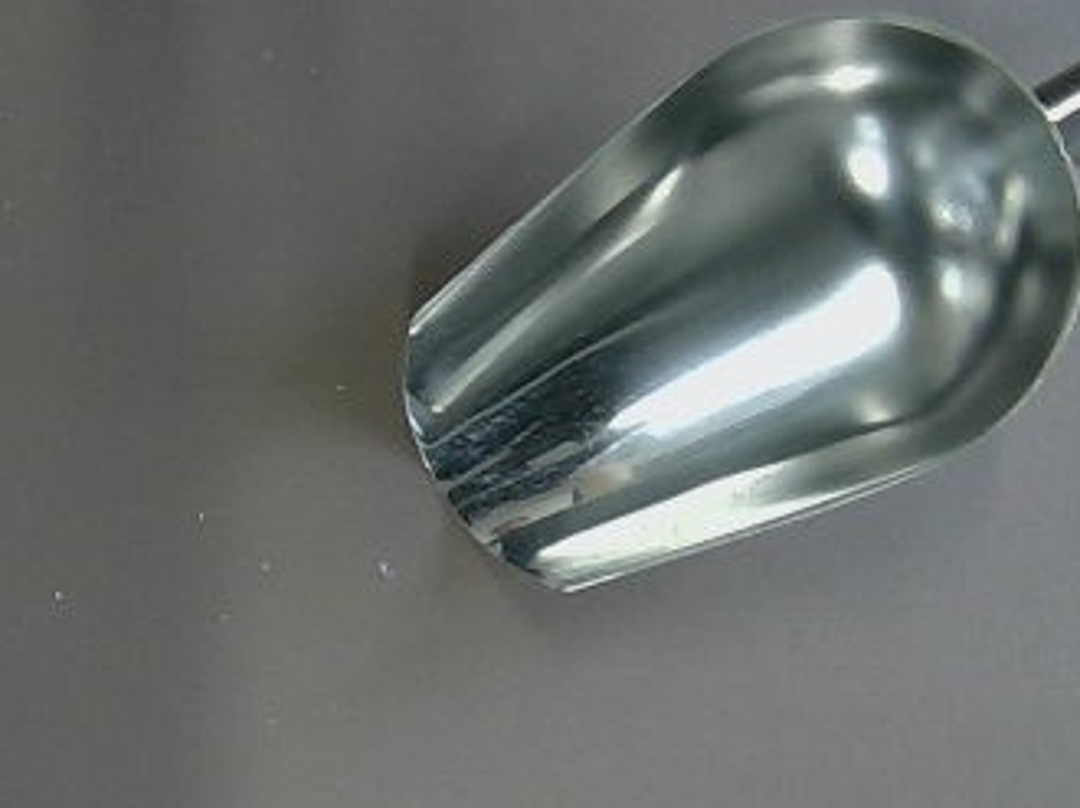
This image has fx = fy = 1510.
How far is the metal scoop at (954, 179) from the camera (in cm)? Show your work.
Physical size ≈ 8.0 cm
Edge pixels: (849, 21), (1060, 337)
Apparent size = √((1060 − 849)² + (337 − 21)²) = 380 px
Distance from the camera = focal length × physical size / apparent size = 1510 × 8.0 / 380 = 31.8 cm
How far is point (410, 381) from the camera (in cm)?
34.0
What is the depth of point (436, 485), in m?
0.351
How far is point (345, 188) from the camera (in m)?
0.349
